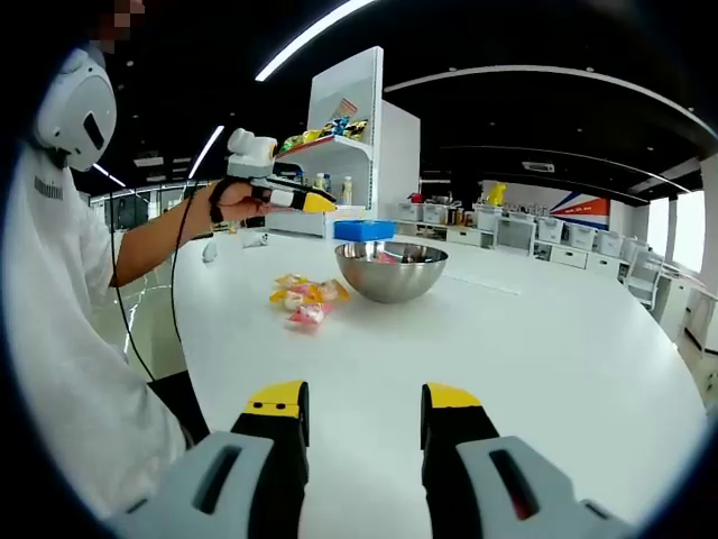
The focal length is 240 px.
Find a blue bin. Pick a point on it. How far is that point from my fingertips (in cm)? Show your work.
Where the fingertips would meet: at (389, 366), depth: about 12.8 cm
Blue bin: at (352, 230), depth: about 109.5 cm
Ahead = object depth - fingertip depth = 109.5 - 12.8 = 96.7 cm
Right of the fingertips: about -9.2 cm
Down from the fingertips: about -23.9 cm
Total distance = sqrt(ahead^2 + right^2 + down^2) = sqrt(96.7^2 + (-9.2)^2 + (-23.9)^2) = 100.0 cm
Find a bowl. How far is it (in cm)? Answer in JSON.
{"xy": [389, 272], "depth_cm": 33.2}
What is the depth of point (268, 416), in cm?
6.8
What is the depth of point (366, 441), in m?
0.15
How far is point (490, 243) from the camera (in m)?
2.25
